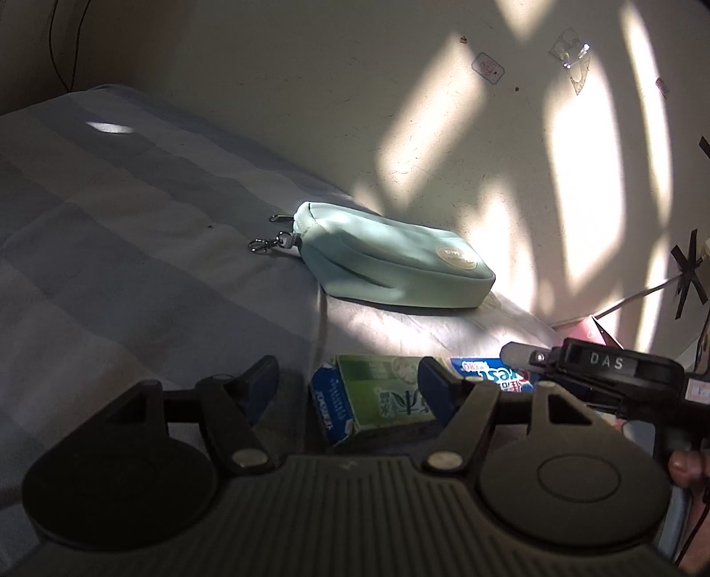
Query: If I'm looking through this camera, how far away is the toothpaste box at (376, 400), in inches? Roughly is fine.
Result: The camera is separated from the toothpaste box at (376, 400) by 5 inches.
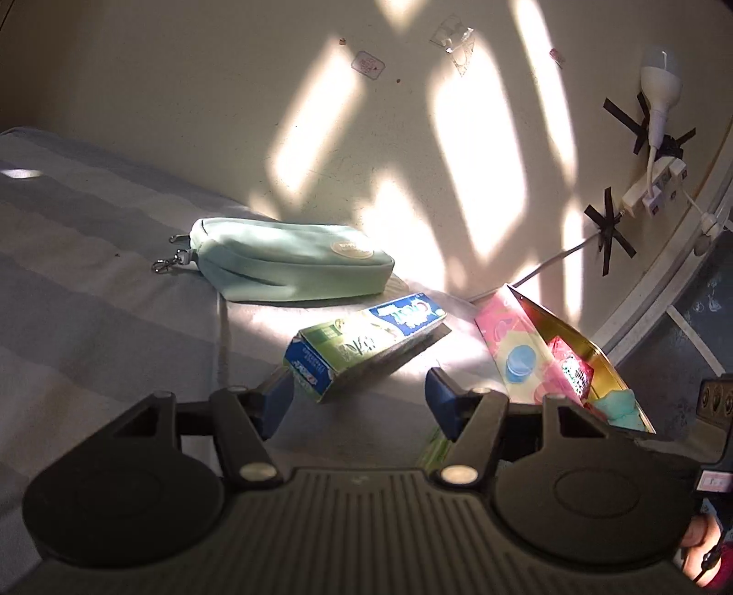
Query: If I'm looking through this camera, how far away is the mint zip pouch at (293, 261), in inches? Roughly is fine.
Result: The camera is separated from the mint zip pouch at (293, 261) by 11 inches.
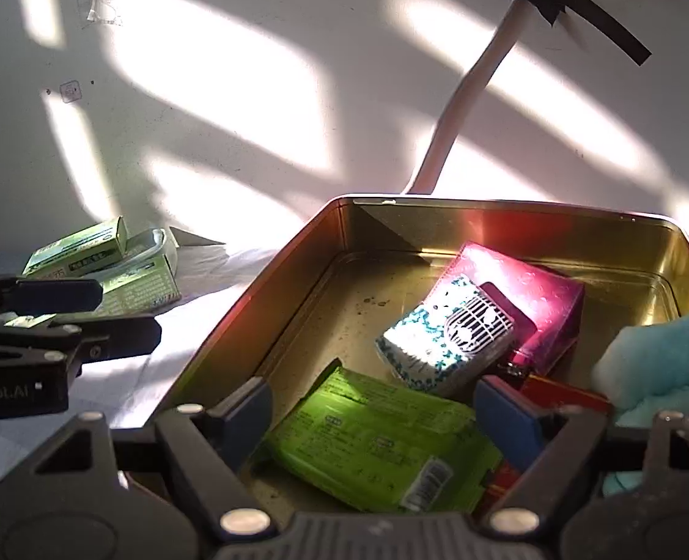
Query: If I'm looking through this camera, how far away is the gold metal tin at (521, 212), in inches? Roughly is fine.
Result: The camera is separated from the gold metal tin at (521, 212) by 14 inches.
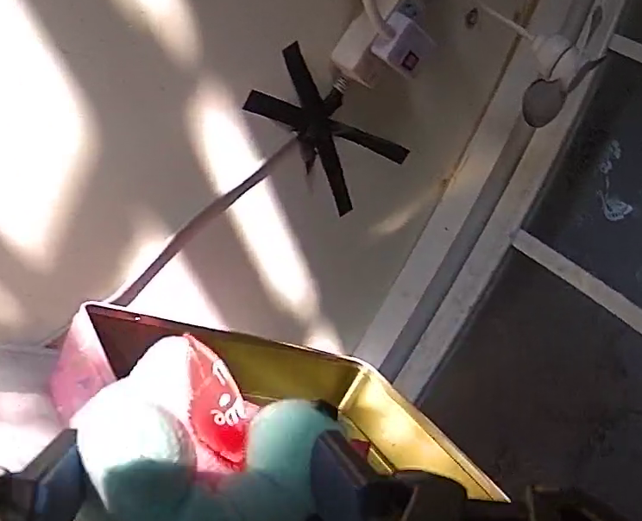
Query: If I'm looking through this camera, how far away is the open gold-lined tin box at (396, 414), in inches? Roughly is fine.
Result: The camera is separated from the open gold-lined tin box at (396, 414) by 23 inches.
